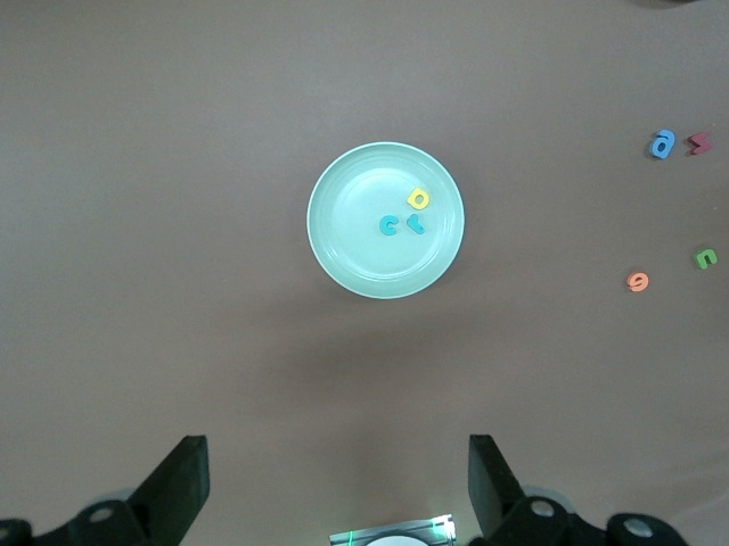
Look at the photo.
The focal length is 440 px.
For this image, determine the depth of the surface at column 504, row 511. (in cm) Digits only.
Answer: 11.3
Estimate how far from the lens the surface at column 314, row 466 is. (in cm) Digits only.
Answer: 65.4
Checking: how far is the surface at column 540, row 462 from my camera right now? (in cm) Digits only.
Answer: 65.8
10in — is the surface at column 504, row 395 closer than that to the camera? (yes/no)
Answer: no
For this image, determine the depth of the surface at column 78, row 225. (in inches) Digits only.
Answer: 22.6
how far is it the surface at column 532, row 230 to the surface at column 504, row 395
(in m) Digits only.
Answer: 0.238
